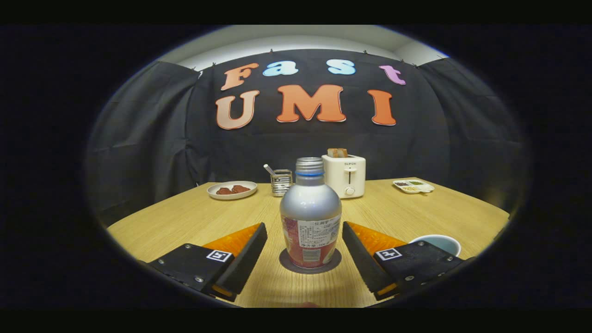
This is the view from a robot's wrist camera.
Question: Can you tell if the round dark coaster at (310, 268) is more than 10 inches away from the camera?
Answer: no

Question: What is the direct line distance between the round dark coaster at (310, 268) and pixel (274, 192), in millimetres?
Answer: around 403 millimetres

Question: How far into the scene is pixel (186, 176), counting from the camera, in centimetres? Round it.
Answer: around 87 centimetres

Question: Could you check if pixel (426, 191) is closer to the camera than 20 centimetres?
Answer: no

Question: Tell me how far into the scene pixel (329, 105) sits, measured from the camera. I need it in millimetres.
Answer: around 770 millimetres

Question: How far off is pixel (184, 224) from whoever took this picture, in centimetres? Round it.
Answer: around 32 centimetres

